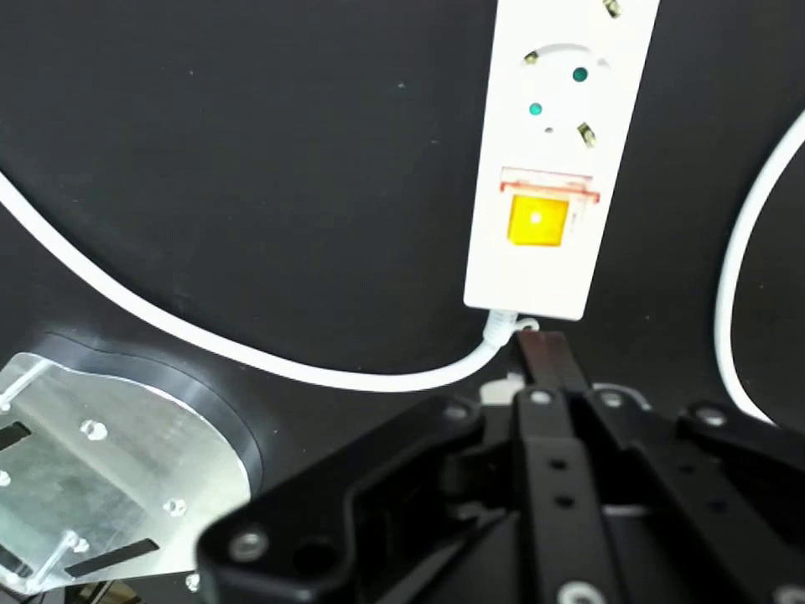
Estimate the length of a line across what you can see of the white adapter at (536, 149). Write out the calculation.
Physical span ≈ 4.9 cm
Edge pixels: (481, 143), (620, 160)
Span in pixels = √((620 - 481)² + (160 - 143)²) = 140 px
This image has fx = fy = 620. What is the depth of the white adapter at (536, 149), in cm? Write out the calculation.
Distance = focal length · physical span / span in pixels = 620 · 4.9 / 140 = 21.7 cm
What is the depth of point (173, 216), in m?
0.30
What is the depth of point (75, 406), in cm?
35.3
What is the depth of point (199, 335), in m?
0.32
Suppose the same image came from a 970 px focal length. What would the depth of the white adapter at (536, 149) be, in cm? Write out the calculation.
Distance = focal length · physical span / span in pixels = 970 · 4.9 / 140 = 34.0 cm
